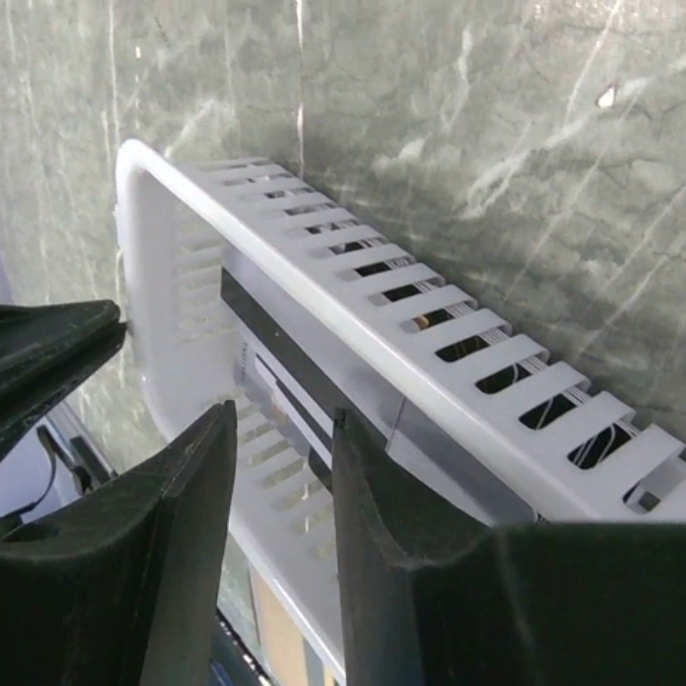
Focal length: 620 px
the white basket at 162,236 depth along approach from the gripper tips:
6.3cm
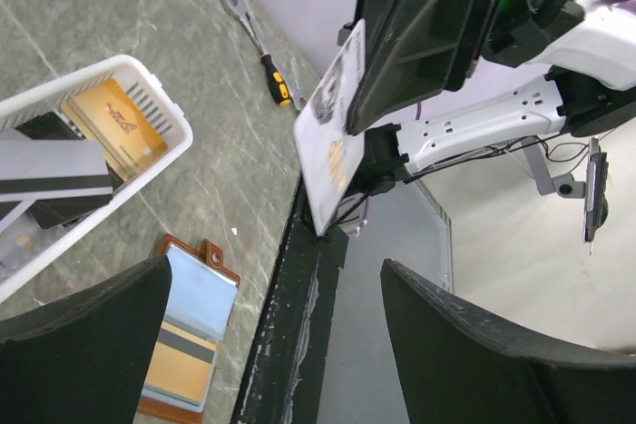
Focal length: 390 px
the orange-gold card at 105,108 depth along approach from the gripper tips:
23.3cm
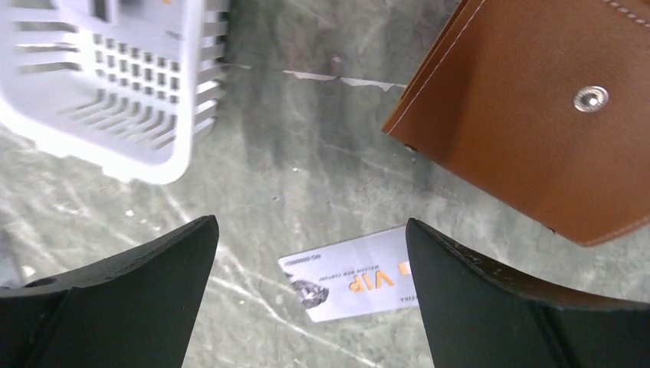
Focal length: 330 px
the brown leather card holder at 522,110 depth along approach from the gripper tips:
1.4cm
